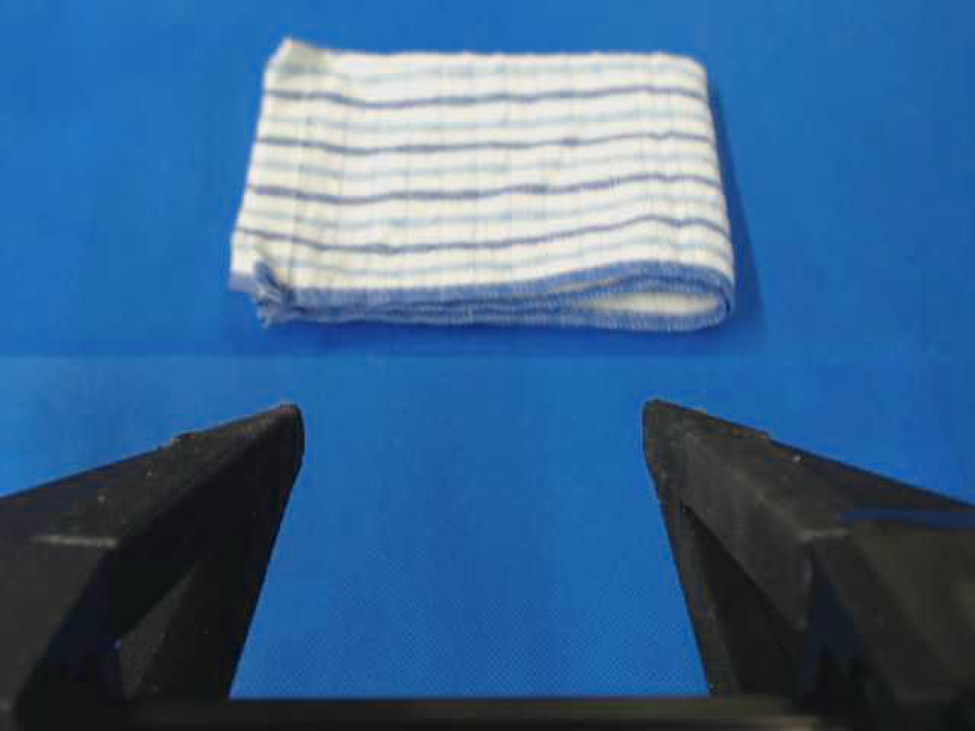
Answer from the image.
<question>the towel, width</question>
<answer>0.18 m</answer>
